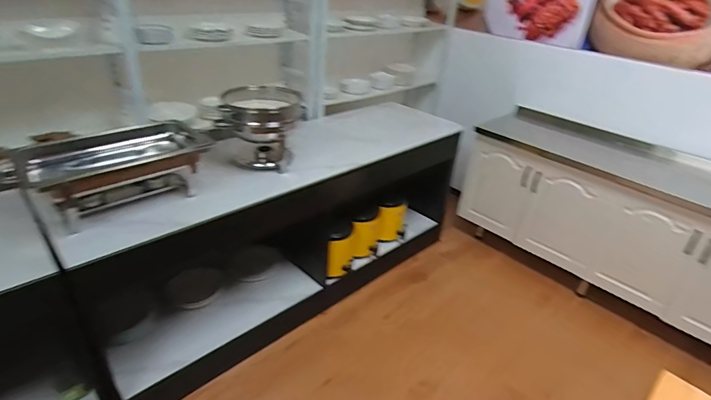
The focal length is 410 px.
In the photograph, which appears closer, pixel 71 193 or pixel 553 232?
pixel 71 193

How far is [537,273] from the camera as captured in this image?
2.490 meters

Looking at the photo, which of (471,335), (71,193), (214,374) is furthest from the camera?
(471,335)

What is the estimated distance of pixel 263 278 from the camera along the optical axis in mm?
2025

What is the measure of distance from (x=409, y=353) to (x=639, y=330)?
1.338 meters

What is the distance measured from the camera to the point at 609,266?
221.0cm

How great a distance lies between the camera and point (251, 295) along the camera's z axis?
193.1 centimetres

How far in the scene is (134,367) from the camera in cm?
153.0

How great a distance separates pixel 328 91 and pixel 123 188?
135.2cm

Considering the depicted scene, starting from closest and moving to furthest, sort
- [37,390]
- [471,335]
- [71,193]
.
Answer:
[71,193] < [37,390] < [471,335]

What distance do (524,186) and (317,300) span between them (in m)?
1.353

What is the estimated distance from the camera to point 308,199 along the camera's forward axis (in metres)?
1.719

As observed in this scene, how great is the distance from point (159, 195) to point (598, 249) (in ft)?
7.076

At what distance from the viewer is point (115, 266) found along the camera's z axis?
1205 millimetres

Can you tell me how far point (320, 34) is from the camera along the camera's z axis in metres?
2.297

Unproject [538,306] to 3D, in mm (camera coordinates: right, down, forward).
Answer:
(1052, 613, 2381)

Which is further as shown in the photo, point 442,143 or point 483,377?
point 442,143

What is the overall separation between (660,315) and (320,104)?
210.5 centimetres

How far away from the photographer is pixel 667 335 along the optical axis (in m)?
2.111

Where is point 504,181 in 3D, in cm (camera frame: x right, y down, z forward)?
(88.6, -10.9, 246.2)

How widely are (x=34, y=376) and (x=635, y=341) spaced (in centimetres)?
270.4

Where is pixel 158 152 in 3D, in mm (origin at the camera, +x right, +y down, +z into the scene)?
(-726, -175, 1523)

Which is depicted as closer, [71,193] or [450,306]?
[71,193]
